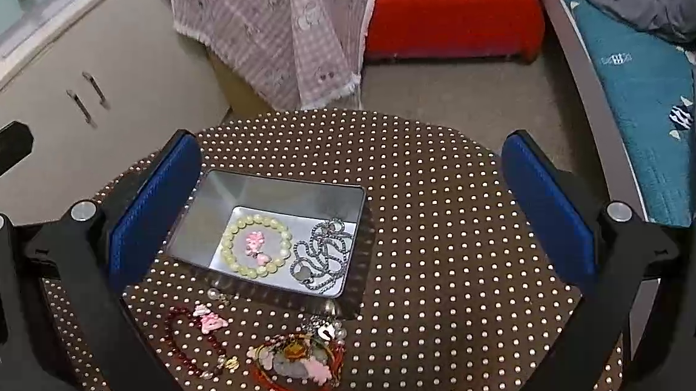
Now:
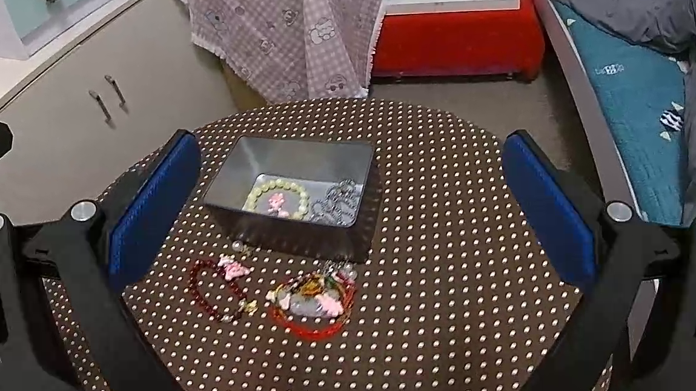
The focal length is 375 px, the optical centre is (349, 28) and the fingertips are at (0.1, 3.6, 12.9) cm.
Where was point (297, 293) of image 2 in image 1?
[280, 354]
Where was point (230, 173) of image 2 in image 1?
[205, 201]
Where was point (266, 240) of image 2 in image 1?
[244, 290]
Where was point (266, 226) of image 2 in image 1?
[242, 280]
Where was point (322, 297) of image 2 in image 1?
[308, 361]
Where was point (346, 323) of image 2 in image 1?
[336, 384]
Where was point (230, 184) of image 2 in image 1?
[204, 220]
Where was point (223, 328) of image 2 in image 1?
[204, 385]
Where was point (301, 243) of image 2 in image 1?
[283, 296]
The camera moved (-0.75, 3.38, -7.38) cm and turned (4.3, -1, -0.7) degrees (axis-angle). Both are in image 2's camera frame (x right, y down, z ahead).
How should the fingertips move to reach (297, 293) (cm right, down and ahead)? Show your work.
Match in image 1: (280, 354)
Lens distortion: too large to triangulate
Depth ≈ 25.4 cm
Right of the camera ≈ -4.4 cm
Down from the camera ≈ 22.2 cm
From the fingertips = (right, down, depth) - fingertips = (-4.4, 22.2, 25.4) - (0.1, 3.6, 12.9) = (-4.5, 18.6, 12.5) cm
Between the fingers? no
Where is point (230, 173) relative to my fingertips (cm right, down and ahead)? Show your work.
Match in image 1: (205, 201)
Lens distortion: too large to triangulate
Depth ≈ 33.5 cm
Right of the camera ≈ -11.7 cm
Down from the camera ≈ 14.2 cm
From the fingertips = (right, down, depth) - fingertips = (-11.7, 14.2, 33.5) - (0.1, 3.6, 12.9) = (-11.8, 10.6, 20.6) cm
Between the fingers? no
